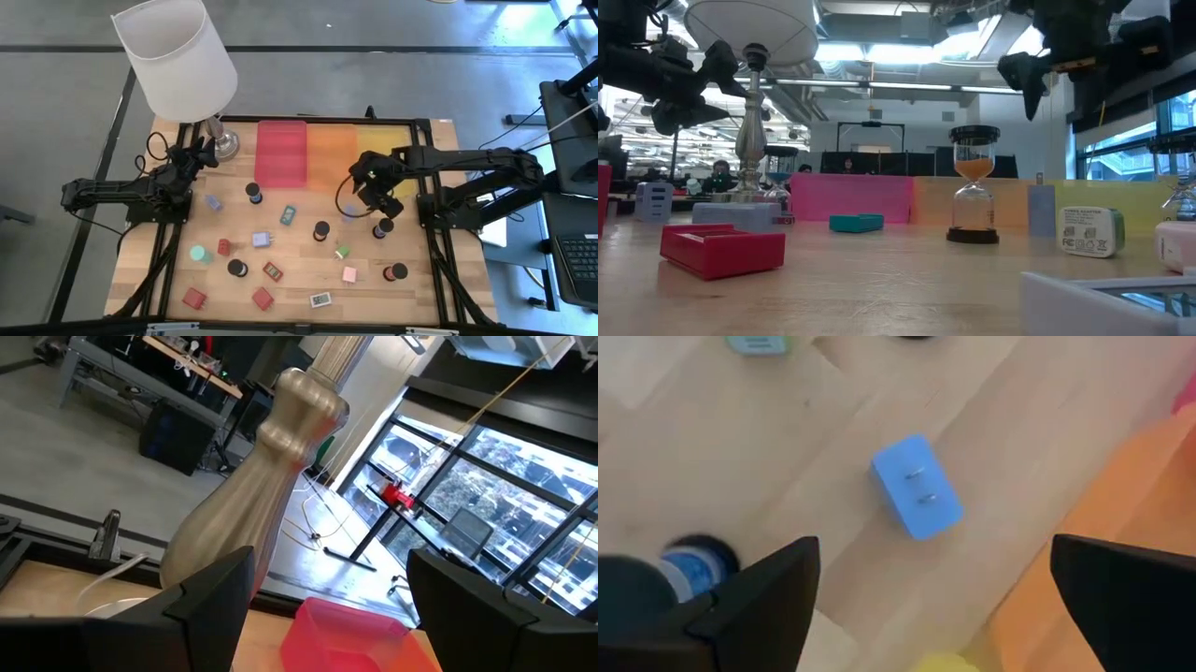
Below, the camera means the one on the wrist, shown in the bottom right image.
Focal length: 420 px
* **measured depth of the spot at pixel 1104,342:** 0.266 m
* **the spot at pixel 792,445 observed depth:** 0.242 m
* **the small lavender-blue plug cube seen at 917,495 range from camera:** 0.197 m
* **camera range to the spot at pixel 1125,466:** 0.240 m
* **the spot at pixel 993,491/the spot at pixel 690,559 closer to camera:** the spot at pixel 690,559
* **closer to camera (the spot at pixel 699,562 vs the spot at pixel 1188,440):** the spot at pixel 699,562
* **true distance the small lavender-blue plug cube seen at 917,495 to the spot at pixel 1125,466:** 0.132 m
